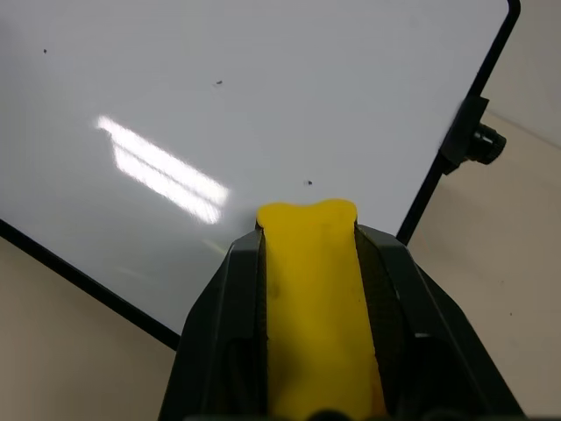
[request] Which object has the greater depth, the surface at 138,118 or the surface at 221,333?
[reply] the surface at 138,118
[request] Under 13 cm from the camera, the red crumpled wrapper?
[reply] red crumpled wrapper not found
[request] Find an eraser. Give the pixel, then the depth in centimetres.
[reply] 317,298, 9.1 cm
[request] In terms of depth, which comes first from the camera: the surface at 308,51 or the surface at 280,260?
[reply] the surface at 280,260
